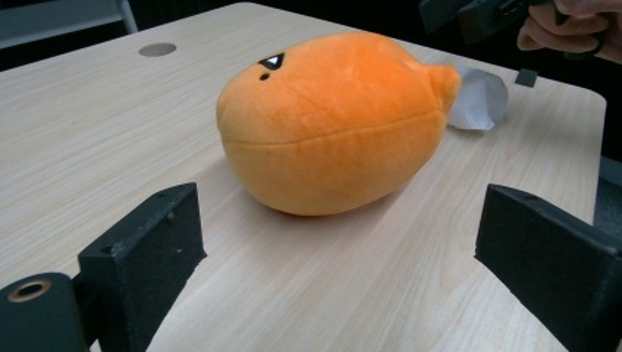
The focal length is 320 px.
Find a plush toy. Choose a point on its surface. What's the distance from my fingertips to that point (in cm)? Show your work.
Where the fingertips would meet: pixel (338, 197), depth ≈ 11.4 cm
Plush toy: pixel (330, 132), depth ≈ 16.7 cm
Ahead = object depth - fingertip depth = 16.7 - 11.4 = 5.3 cm
Right of the fingertips ≈ 0.1 cm
Down from the fingertips ≈ -3.0 cm
Straight-line distance = √(ahead² + right² + down²) = √(5.3² + 0.1² + (-3.0)²) = 6.1 cm
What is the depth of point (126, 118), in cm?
31.7
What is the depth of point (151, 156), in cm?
27.5
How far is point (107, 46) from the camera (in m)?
0.449
